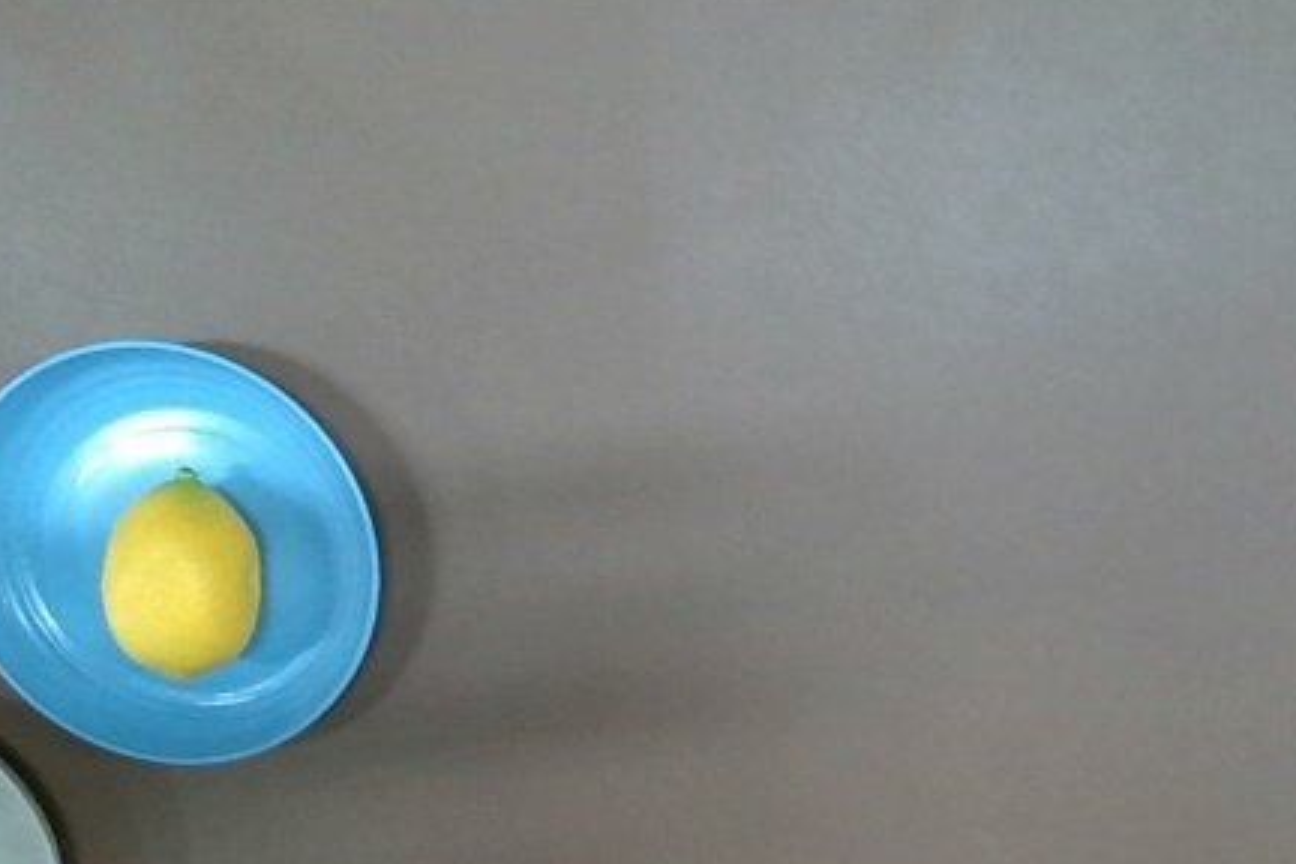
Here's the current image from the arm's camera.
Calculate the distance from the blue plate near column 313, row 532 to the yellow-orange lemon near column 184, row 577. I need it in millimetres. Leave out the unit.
62
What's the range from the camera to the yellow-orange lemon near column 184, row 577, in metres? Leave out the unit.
0.491
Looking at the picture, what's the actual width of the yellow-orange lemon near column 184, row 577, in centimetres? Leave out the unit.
7.1
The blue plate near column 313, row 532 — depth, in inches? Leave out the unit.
21.1
